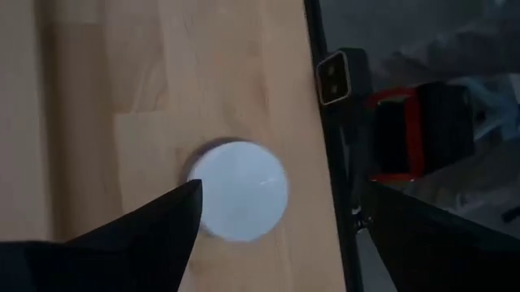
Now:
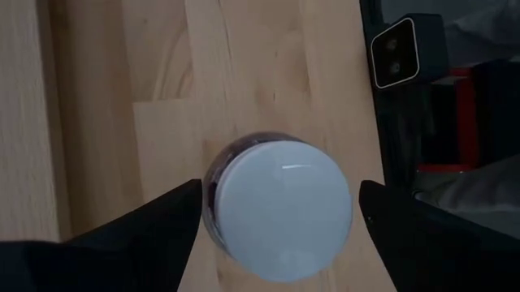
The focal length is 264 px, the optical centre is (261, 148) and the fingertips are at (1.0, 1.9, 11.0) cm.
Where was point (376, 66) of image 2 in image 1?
[321, 87]
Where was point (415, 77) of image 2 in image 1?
[348, 96]
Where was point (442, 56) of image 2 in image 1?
[367, 81]
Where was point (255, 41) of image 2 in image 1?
[222, 65]
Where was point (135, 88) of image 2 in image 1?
[116, 101]
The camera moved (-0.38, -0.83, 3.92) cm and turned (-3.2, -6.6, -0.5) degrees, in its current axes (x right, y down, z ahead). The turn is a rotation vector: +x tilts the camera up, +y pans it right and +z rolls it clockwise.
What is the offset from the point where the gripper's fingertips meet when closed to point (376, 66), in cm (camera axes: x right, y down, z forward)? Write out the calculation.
In image 1: (321, 87)
Lens distortion: small, but the parallax is too slight for a reliable depth
Estimated depth ~ 21.8 cm
Right of the camera = (x - centre x) * depth / focal length = (376 - 261) * 21.8 / 264 = 9.5 cm
Down from the camera = (y - centre y) * depth / focal length = (66 - 148) * 21.8 / 264 = -6.8 cm
Offset = (right, down, depth) - fingertips = (9.5, -6.8, 21.8) - (1.0, 1.9, 11.0) = (8.5, -8.7, 10.8) cm
If I closed now, would that point be between the fingertips? no
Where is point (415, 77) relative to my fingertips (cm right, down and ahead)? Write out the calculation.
In image 1: (348, 96)
Lens distortion: small
Without the rotation = (348, 96) rotated by (3.2, 6.6, 0.5) degrees = (385, 79)
Parallax in x = 385 - 415 = -30 px
Pixels from centre = 385 - 261 = 124 px
Depth = (focal length * move right - pixels from centre * move ahead) / parallax = (264 * (-0.38) - 124 * 3.92) / (-30) = (-100.32 - 486.08) / (-30) = -586.4 / (-30) = 19.5 cm
Right of the camera = (x - centre x) * depth / focal length = (415 - 261) * 19.5 / 264 = 11.4 cm
Down from the camera = (y - centre y) * depth / focal length = (77 - 148) * 19.5 / 264 = -5.2 cm
Offset = (right, down, depth) - fingertips = (11.4, -5.2, 19.5) - (1.0, 1.9, 11.0) = (10.4, -7.1, 8.5) cm
If I closed now, would that point be between the fingertips? no
